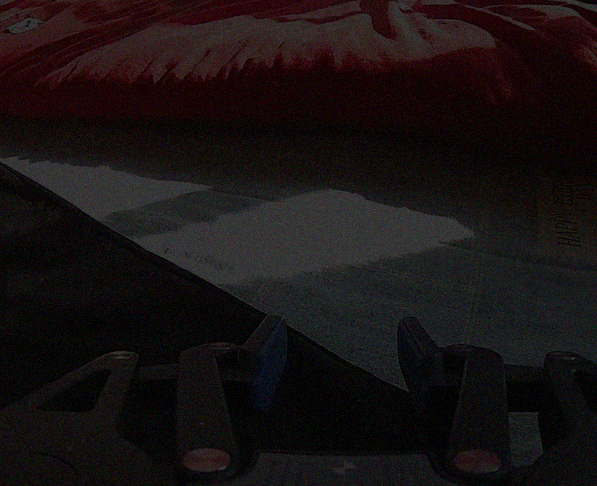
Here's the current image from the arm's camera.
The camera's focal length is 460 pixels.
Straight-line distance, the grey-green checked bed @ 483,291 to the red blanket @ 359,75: 27.0 centimetres.
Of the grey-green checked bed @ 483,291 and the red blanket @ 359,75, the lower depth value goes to the grey-green checked bed.
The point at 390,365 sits 29.9 centimetres from the camera.
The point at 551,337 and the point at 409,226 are 16.2 centimetres apart.
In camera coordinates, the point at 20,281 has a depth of 39.7 centimetres.
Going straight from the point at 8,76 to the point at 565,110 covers 93.1 centimetres.
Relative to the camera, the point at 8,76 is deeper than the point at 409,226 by 32.9 centimetres.
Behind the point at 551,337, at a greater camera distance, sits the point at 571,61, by 11.5 centimetres.
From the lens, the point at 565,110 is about 41.0 centimetres away.
